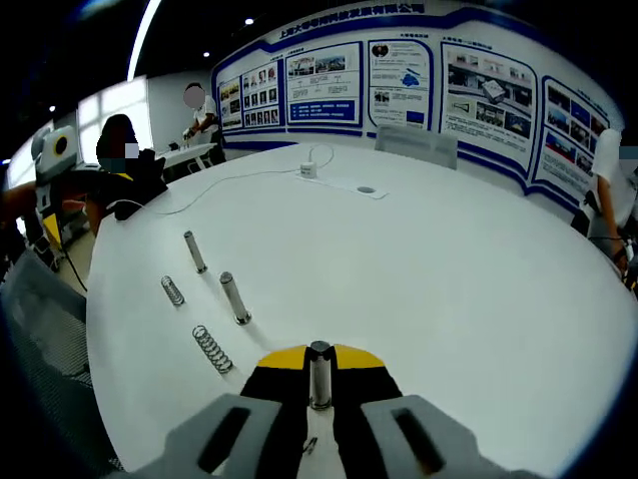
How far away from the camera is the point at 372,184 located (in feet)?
1.659

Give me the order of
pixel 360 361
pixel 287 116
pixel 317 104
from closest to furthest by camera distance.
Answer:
pixel 360 361 → pixel 317 104 → pixel 287 116

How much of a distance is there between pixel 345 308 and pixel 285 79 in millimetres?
3128

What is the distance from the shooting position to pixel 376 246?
0.288m

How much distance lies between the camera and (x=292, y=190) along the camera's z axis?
0.473 m

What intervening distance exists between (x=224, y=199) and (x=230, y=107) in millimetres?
4064

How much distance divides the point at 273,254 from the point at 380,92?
7.223 feet

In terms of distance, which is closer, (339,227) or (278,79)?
(339,227)

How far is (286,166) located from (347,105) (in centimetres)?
189.5

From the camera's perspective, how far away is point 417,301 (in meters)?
0.202

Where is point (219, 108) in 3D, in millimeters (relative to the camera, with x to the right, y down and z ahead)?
(-2119, -2812, 3521)

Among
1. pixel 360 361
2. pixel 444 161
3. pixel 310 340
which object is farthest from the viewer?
pixel 444 161

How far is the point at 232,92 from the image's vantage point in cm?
304.6

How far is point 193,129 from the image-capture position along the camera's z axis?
2.076 m

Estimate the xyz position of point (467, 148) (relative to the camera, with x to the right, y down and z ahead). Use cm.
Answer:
(135.0, -84.9, 145.5)

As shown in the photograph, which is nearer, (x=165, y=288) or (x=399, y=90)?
(x=165, y=288)

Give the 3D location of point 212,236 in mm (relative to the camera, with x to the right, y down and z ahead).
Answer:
(-175, -5, 317)

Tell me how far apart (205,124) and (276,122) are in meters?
1.098

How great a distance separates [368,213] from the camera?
37.0 centimetres

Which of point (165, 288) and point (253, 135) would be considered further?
point (253, 135)

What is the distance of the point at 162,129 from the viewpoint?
2949 mm

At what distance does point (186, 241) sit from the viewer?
0.218 m

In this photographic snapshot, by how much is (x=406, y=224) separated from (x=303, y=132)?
8.794 ft
